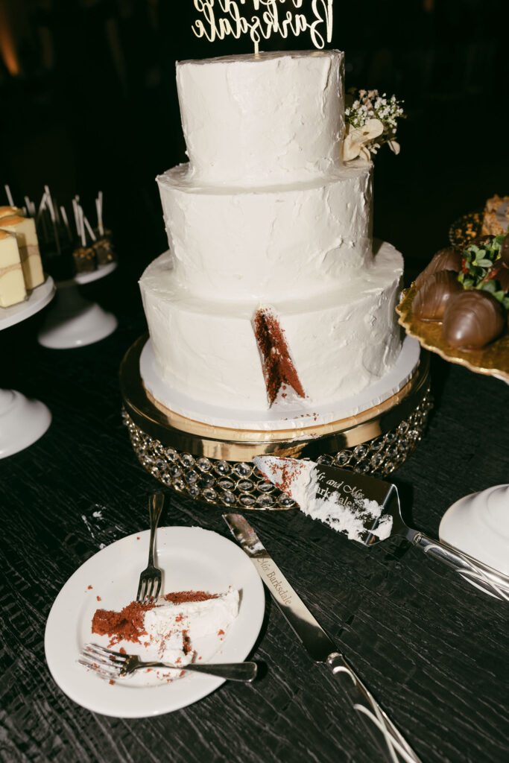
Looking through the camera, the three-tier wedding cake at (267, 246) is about 726 millimeters away.
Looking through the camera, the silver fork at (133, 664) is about 601 millimeters away.
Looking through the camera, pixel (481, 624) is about 640 millimeters away.
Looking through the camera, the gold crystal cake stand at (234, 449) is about 729 millimeters away.
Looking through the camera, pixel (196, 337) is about 759 millimeters away.
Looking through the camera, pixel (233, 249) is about 733 millimeters away.
